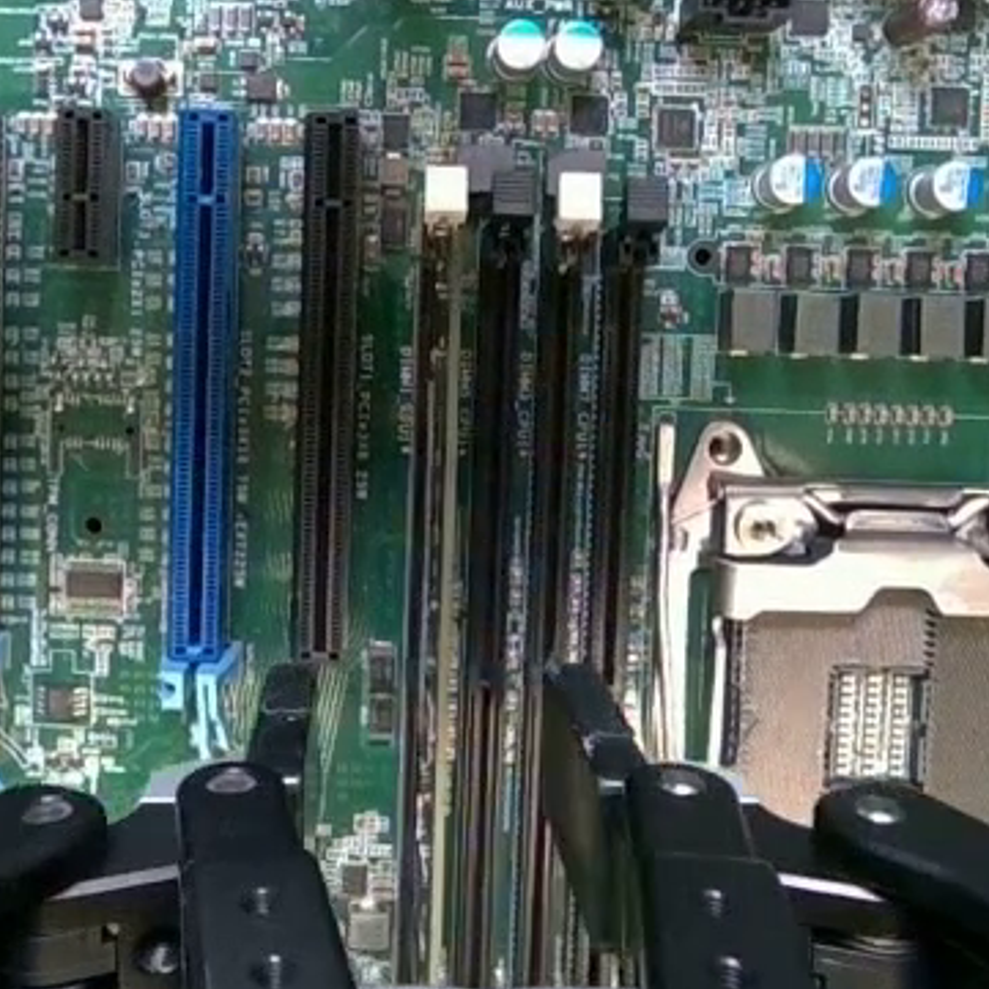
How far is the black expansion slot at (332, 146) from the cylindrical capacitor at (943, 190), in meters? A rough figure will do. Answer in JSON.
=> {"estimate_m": 0.10}
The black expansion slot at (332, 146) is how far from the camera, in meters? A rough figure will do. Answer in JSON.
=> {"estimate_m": 0.18}
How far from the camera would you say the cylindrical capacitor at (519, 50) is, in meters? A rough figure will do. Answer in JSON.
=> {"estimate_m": 0.17}
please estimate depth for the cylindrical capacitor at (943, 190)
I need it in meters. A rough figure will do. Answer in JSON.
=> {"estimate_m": 0.17}
